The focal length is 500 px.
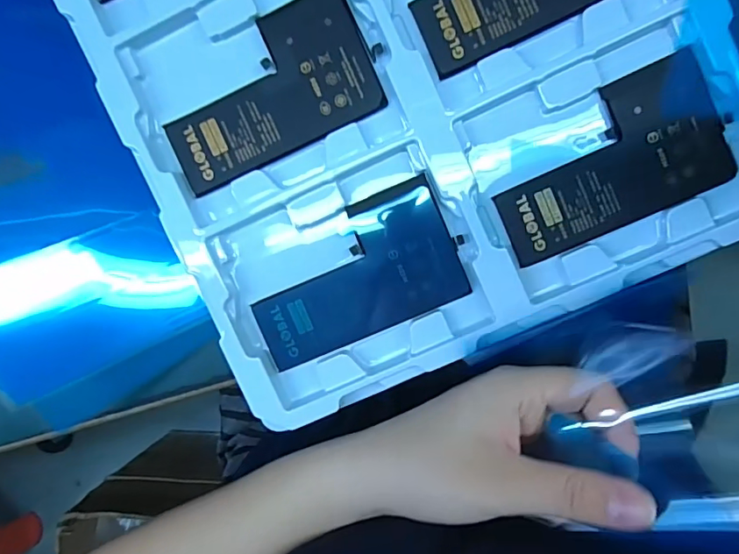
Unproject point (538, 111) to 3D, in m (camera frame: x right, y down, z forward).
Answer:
(0.084, -0.082, 0.247)

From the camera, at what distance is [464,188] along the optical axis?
24.3 cm

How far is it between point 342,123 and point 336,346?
0.113m

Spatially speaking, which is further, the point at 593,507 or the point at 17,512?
the point at 17,512

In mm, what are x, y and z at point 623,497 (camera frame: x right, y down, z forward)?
(95, 83, 187)

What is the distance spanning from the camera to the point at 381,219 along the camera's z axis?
0.825ft

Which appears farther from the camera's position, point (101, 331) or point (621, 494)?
point (101, 331)

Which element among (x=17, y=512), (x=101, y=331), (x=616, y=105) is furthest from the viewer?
(x=17, y=512)

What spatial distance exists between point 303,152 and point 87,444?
1.073 meters

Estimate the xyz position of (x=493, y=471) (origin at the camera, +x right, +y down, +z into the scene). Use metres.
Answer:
(0.051, 0.080, 0.205)

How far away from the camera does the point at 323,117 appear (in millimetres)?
247

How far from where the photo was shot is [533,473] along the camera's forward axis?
0.201 m

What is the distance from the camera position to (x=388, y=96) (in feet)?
0.807

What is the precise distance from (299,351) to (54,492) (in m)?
1.059

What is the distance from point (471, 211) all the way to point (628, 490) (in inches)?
5.26

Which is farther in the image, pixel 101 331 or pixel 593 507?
pixel 101 331

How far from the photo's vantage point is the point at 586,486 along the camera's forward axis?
193 mm

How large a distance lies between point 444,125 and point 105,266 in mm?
189

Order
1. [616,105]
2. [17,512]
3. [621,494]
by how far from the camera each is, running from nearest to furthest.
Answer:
[621,494] < [616,105] < [17,512]

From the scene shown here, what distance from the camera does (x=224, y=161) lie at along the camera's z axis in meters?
0.252

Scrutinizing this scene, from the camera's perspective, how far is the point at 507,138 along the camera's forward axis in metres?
0.250

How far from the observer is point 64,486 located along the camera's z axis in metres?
1.023
